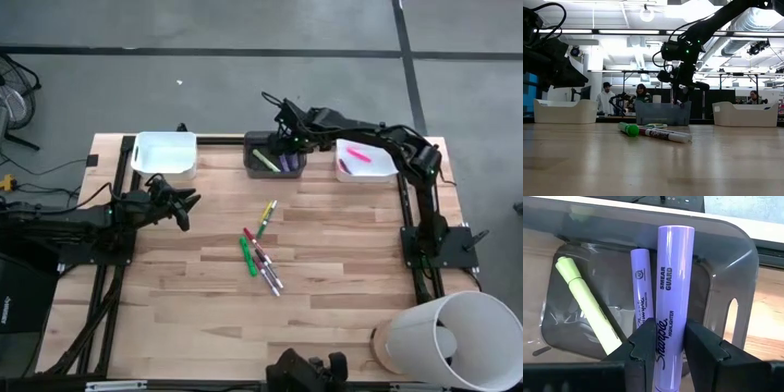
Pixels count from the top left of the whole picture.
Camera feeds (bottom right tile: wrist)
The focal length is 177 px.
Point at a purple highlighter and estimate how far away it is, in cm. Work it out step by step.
Pixel: (673, 277)
Edge pixels: (655, 308), (687, 309)
Apparent span = √((687 − 655)² + (309 − 308)²) = 32 px
Physical span ≈ 1.6 cm
Depth = focal length × physical span / apparent span = 177 × 1.6 / 32 = 8.8 cm
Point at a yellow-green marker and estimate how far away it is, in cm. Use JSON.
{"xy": [588, 305], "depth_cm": 17.5}
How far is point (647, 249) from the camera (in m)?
0.175
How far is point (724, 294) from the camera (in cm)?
17.3
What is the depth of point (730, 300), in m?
0.172
